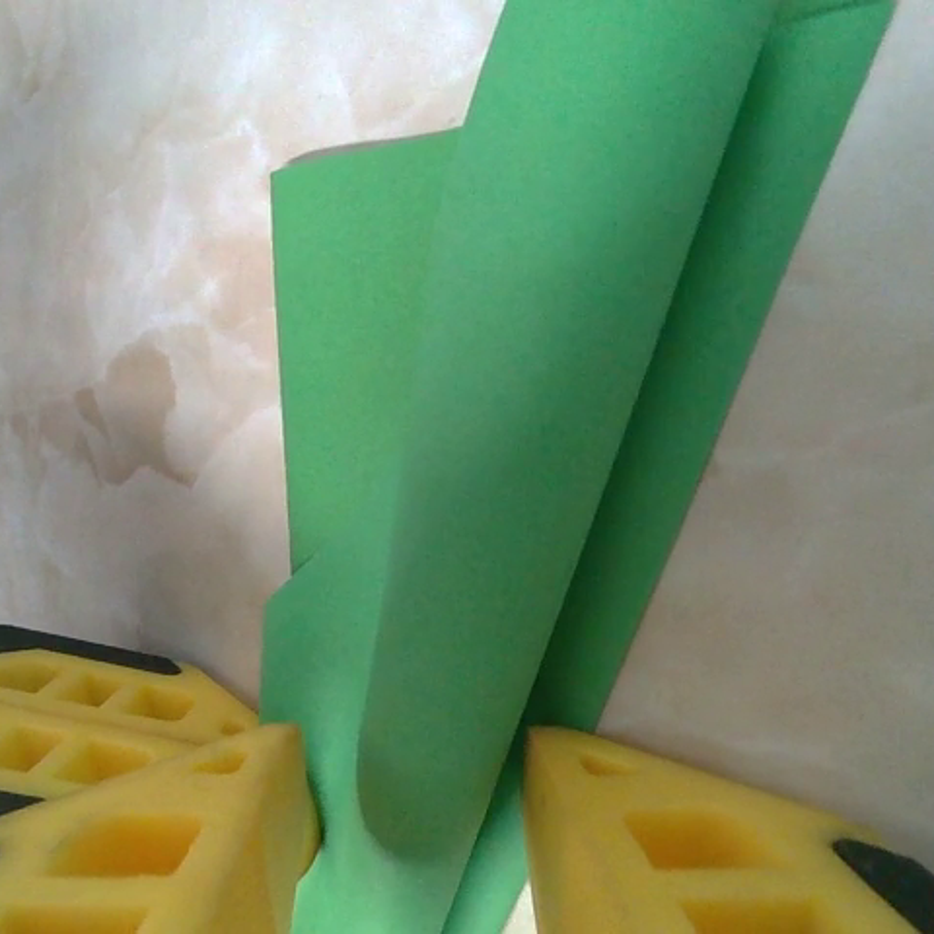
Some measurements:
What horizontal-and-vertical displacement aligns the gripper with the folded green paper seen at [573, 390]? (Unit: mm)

right by 14 mm and up by 48 mm

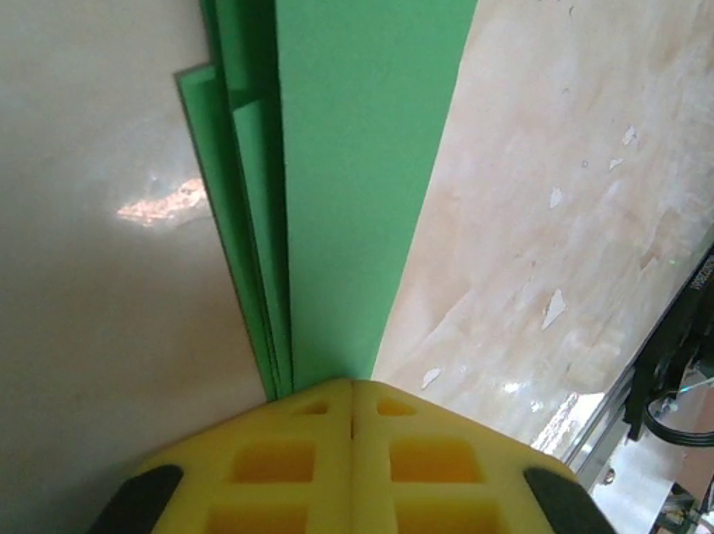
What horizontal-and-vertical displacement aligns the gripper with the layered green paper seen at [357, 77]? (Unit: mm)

right by 0 mm and up by 56 mm

